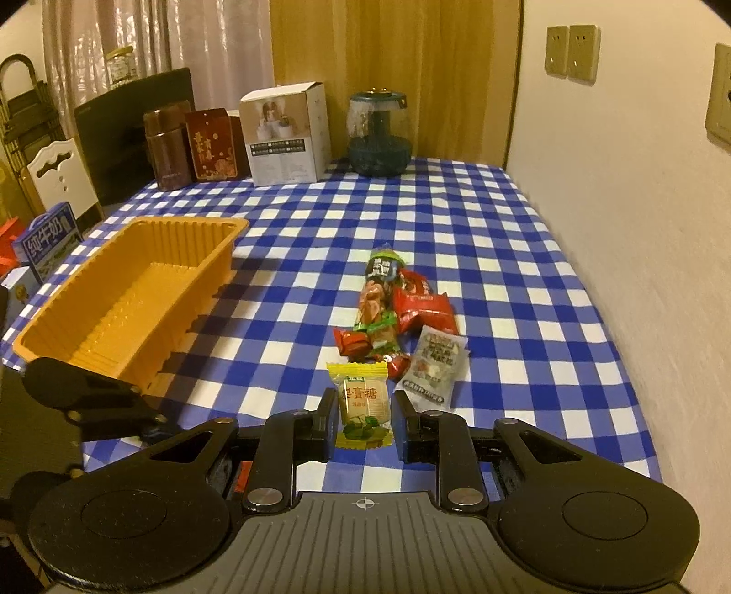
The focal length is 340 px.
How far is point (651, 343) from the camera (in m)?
0.237
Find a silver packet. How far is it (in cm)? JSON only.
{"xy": [434, 366], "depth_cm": 26.8}
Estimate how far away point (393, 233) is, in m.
0.460
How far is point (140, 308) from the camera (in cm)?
36.3
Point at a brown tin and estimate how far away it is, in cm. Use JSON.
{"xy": [167, 146], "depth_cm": 57.3}
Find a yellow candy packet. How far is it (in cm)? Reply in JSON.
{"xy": [366, 402], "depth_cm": 13.8}
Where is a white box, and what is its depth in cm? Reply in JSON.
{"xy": [286, 133], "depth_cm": 53.5}
